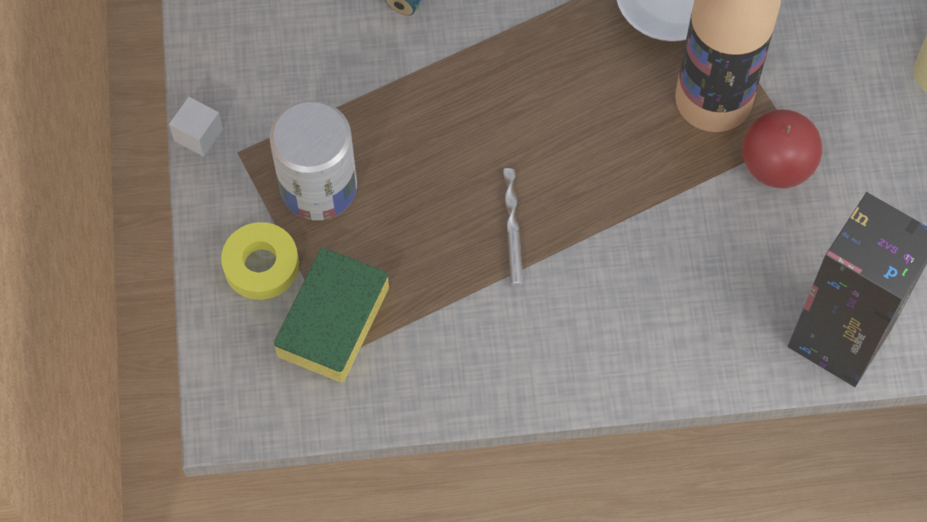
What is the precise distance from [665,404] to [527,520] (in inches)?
27.53

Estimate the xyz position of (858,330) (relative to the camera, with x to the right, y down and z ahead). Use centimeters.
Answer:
(34.2, 6.0, 167.1)

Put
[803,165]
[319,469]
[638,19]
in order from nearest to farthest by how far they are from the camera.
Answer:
[803,165]
[638,19]
[319,469]

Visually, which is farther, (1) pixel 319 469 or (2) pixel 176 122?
(1) pixel 319 469

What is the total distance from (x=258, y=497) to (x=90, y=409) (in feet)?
0.92

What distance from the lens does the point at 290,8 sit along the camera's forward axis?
1937mm

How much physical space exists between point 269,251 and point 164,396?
0.72 m

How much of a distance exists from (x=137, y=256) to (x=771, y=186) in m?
1.05

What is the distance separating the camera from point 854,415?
8.148 feet

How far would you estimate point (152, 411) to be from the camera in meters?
2.49

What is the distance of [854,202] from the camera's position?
1847 mm

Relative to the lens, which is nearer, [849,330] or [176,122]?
[849,330]

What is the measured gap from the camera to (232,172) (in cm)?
186.2

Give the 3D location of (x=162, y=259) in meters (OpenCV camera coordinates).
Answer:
(-0.401, -0.002, 2.576)

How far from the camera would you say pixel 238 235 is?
1.81 metres

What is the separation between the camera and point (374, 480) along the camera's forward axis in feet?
8.04

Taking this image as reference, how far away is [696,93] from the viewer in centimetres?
182.7

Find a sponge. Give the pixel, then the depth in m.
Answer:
(332, 315), 1.764 m
